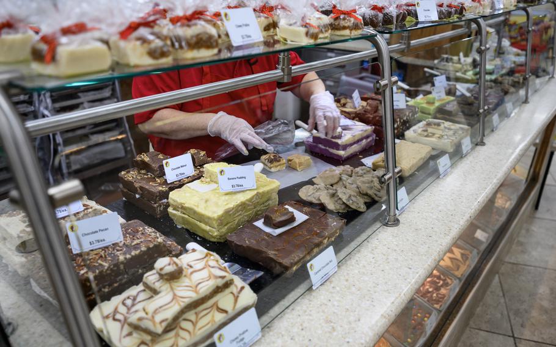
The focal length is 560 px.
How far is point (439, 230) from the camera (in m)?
1.356
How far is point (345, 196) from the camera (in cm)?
140.6
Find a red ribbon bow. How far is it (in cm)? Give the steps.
Position in the image: (63, 31)
Opposite edges: (44, 54), (85, 23)
Span in pixels = sqrt((85 - 44)^2 + (54 - 23)^2) = 51 px
Actual span: about 7.3 cm
Depth = focal length * actual span / span in pixels = 560 * 7.3 / 51 = 80.2 cm
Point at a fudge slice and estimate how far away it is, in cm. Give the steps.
Position in the image: (287, 241)
Opposite edges: (234, 252), (344, 226)
Span in pixels = sqrt((344 - 234)^2 + (252 - 226)^2) = 113 px
Actual span: about 24.0 cm
Depth = focal length * actual span / span in pixels = 560 * 24.0 / 113 = 118.9 cm
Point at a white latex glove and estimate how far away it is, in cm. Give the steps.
Position in the image: (236, 132)
Opposite edges: (211, 120), (272, 151)
Span in pixels = sqrt((272 - 211)^2 + (151 - 120)^2) = 68 px
Actual span: about 16.5 cm
Depth = focal length * actual span / span in pixels = 560 * 16.5 / 68 = 135.9 cm
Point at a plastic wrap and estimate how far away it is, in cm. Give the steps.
Position in the image: (266, 134)
Opposite edges: (213, 158), (292, 127)
Span in pixels = sqrt((292 - 213)^2 + (158 - 127)^2) = 85 px
Actual span: about 22.8 cm
Depth = focal length * actual span / span in pixels = 560 * 22.8 / 85 = 150.2 cm
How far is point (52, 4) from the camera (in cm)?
82.4
